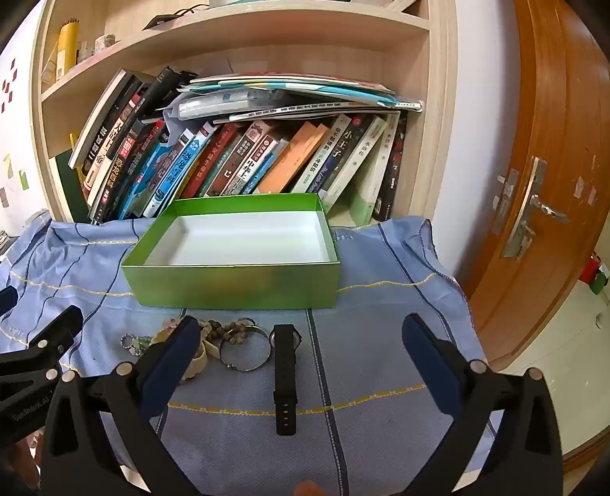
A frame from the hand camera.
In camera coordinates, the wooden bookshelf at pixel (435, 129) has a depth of 28.9 cm.
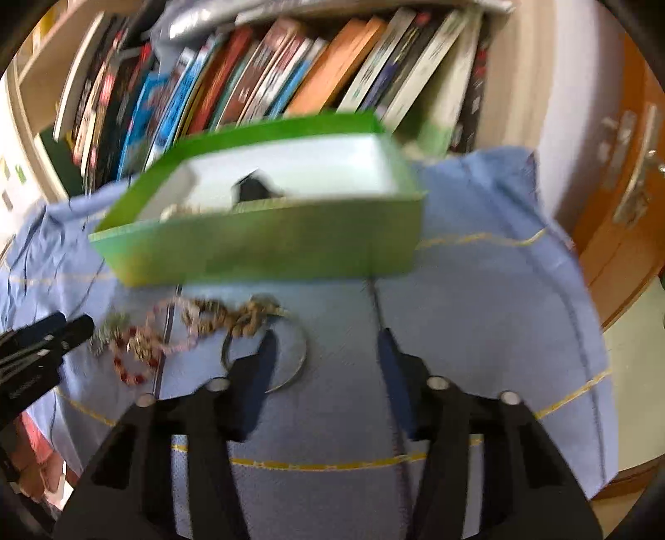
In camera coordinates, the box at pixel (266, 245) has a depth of 16.5 cm.
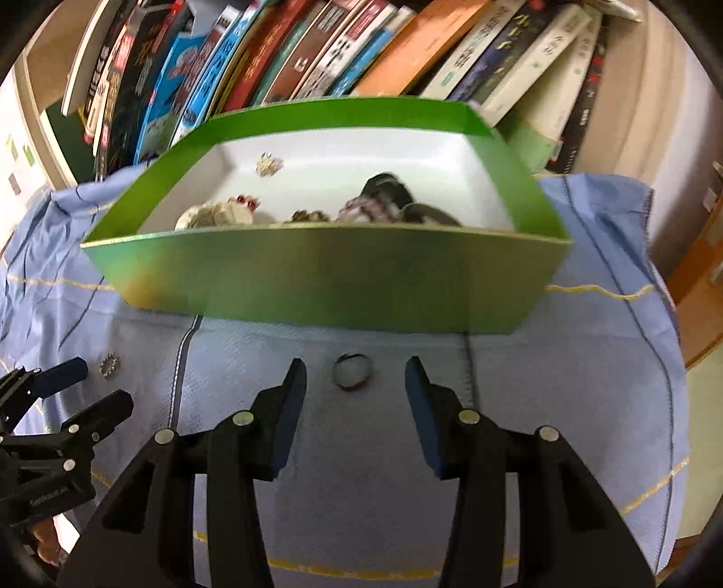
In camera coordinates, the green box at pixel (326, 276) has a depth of 11.6 cm.
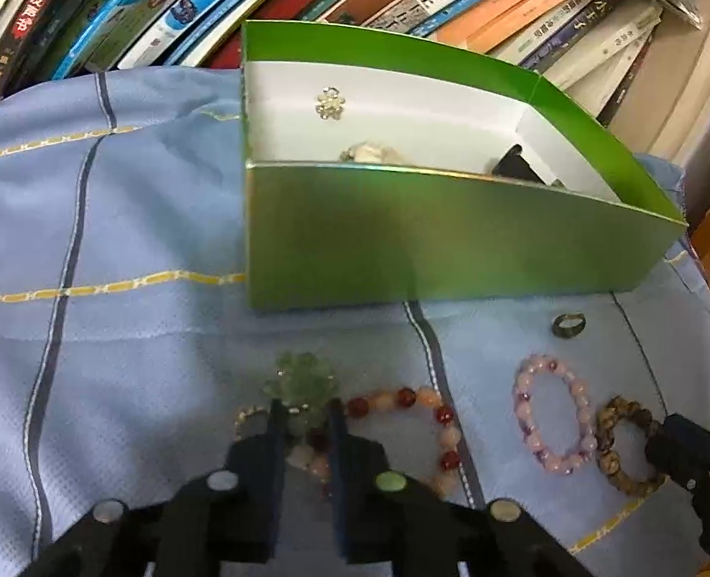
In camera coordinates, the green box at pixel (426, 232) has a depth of 13.3 cm.
